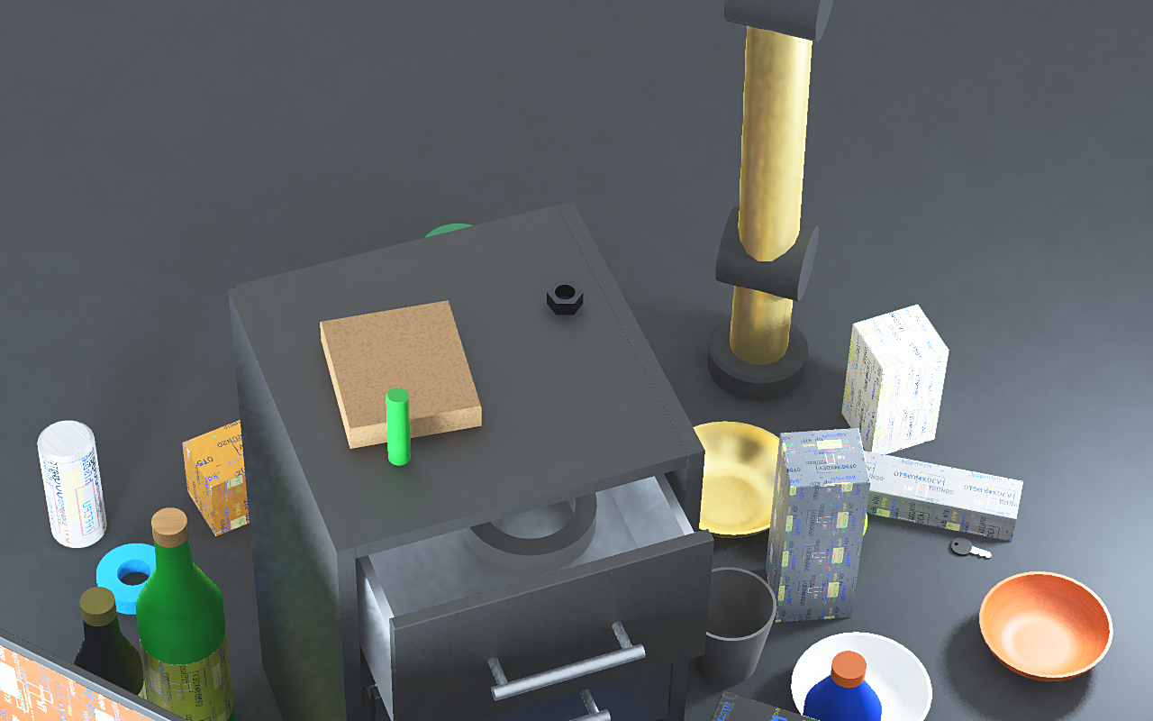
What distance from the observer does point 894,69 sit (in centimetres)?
343.4

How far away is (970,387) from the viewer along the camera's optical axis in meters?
3.110

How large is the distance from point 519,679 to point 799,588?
595 millimetres

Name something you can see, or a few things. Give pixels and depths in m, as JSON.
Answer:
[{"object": "box", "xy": [894, 380], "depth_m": 2.963}]

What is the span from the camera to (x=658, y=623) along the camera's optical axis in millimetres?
2388

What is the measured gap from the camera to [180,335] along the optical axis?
123.43 inches

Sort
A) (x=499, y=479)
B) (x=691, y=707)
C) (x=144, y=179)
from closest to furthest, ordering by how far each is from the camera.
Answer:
(x=499, y=479) → (x=691, y=707) → (x=144, y=179)

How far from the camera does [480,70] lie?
134.58 inches

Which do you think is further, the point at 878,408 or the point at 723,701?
the point at 878,408

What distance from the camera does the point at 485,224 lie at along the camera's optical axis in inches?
99.88

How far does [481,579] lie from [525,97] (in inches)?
40.06

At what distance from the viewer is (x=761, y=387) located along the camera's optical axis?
3.069 m

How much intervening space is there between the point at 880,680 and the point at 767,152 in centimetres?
50.4

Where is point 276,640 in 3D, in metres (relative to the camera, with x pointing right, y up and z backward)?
(-0.267, -0.249, -2.719)

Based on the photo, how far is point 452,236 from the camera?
252.7 centimetres

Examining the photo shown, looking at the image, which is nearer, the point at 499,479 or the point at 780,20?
the point at 499,479

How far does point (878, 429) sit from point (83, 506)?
778 mm

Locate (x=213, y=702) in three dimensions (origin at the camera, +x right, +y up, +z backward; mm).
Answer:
(-324, -305, -2723)
